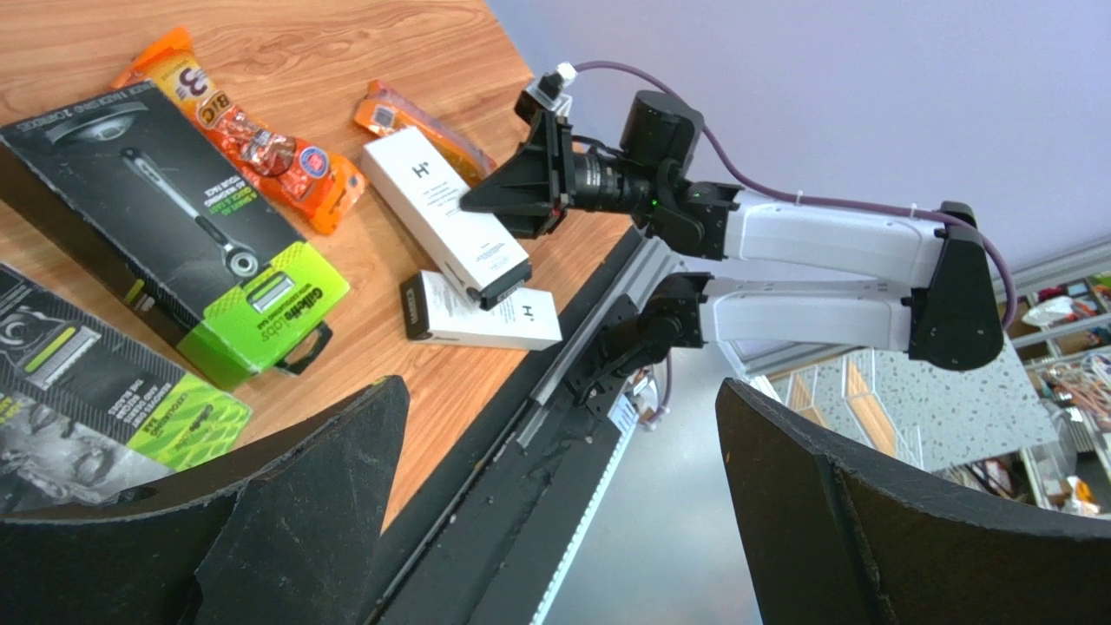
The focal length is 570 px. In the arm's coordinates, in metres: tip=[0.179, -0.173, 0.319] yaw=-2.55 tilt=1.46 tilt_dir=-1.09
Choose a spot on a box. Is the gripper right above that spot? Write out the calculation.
Box: at (121, 183)
Going straight down, the gripper lands at: (210, 532)
Error right in the image: about -0.117 m
Error up in the image: about 0.172 m
Image right, in the arm's axes = (cos(yaw), sin(yaw)) = (cos(-2.55), sin(-2.55)) = (-0.830, -0.558)
Image up, in the arm's axes = (-sin(yaw), cos(yaw)) = (0.558, -0.830)
Move = error right * image right + error up * image up = -0.117 * (-0.830, -0.558) + 0.172 * (0.558, -0.830) = (0.193, -0.077) m
Target = tip + move = (0.179, -0.173) + (0.193, -0.077) = (0.372, -0.250) m
Distance to move = sqrt(0.193^2 + (-0.077)^2) = 0.208 m
Lined up (within 0.02 m)? 0.208 >= 0.02, so no
